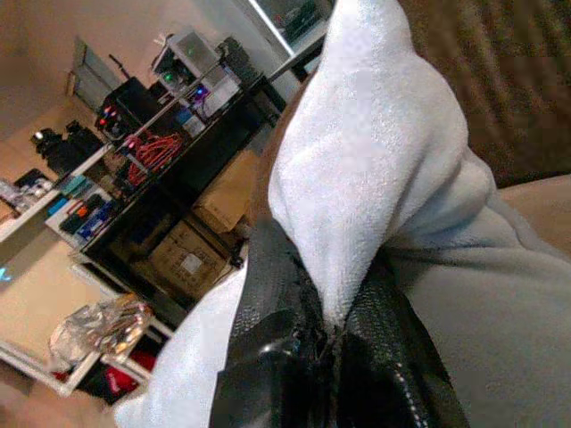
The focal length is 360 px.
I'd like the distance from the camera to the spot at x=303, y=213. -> about 2.8 inches
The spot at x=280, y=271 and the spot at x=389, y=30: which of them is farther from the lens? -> the spot at x=389, y=30
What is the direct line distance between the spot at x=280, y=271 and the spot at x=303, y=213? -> about 0.5 inches
